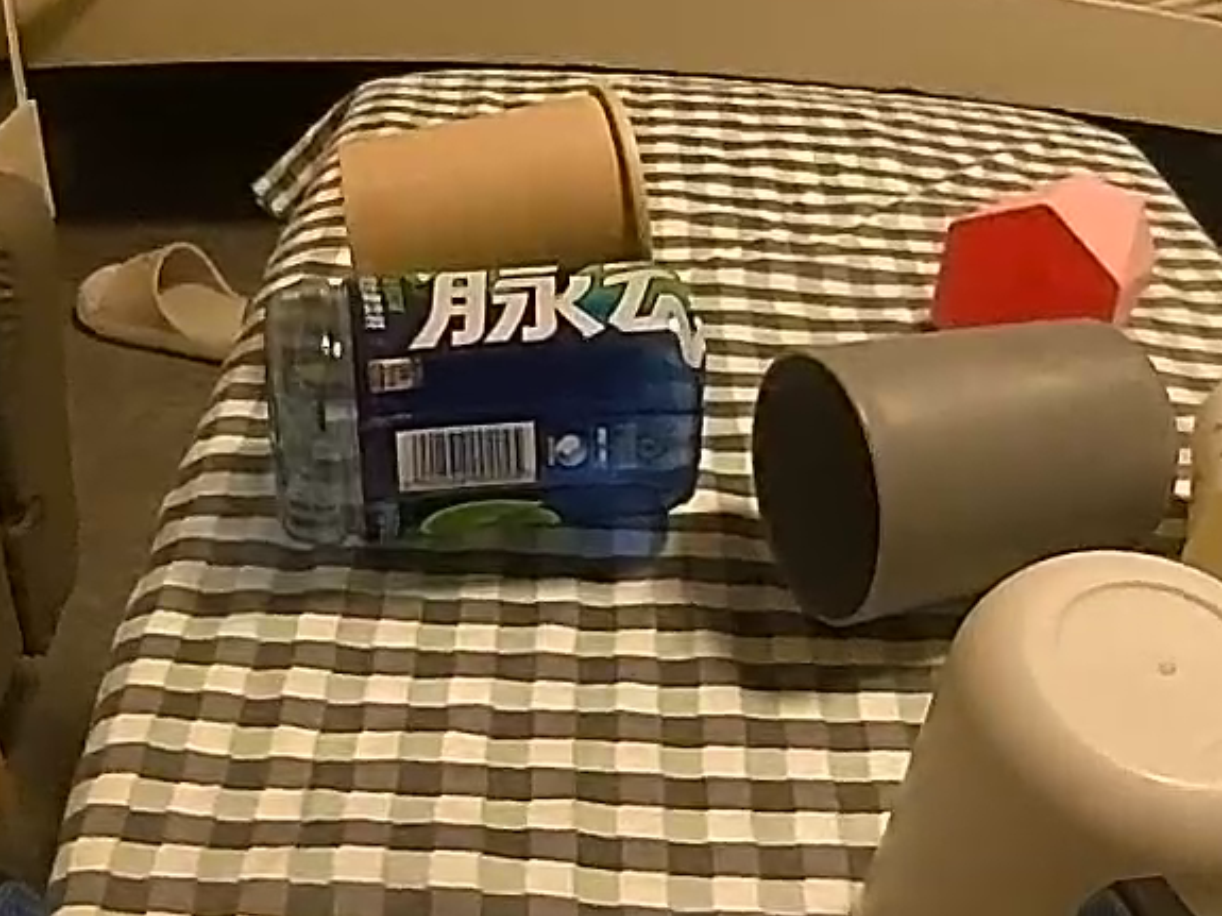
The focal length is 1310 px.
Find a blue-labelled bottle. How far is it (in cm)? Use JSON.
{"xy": [489, 417], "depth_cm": 31.9}
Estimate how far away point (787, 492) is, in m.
0.347
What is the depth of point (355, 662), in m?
0.319
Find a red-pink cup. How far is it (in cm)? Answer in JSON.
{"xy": [1042, 249], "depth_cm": 39.1}
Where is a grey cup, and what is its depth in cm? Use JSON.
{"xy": [957, 462], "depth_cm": 29.9}
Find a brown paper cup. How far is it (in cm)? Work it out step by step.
Position in the image: (489, 175)
Opposite edges: (344, 217), (633, 169)
Apparent span = √((633 - 344)² + (217 - 169)²) = 293 px
Actual span ≈ 8.5 cm
Depth = focal length · actual span / apparent span = 1310 · 8.5 / 293 = 38.0 cm
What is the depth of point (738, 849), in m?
0.281
